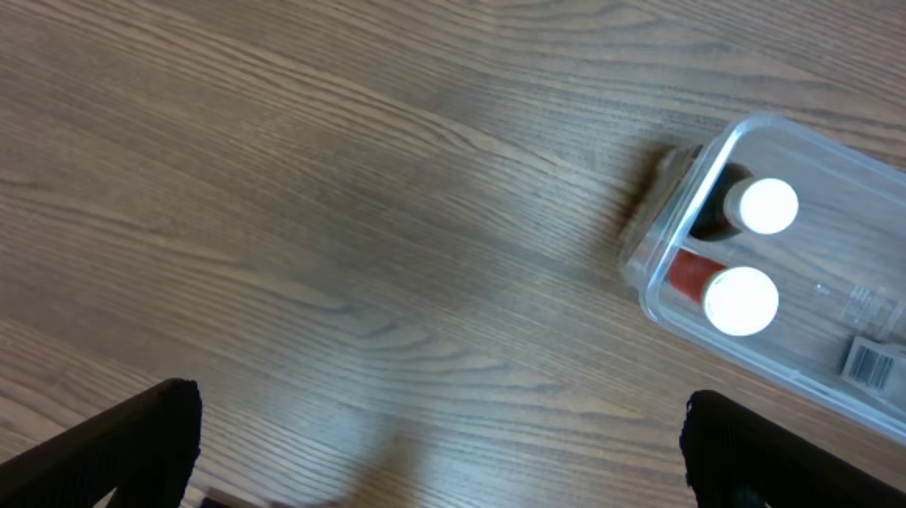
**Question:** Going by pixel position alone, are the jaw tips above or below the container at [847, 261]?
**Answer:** Below

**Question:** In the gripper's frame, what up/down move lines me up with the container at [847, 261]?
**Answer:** 115 mm down

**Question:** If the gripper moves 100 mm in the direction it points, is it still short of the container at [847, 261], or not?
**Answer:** Yes

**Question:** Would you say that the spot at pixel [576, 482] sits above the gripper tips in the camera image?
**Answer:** No

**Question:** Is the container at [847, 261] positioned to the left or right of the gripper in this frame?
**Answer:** right

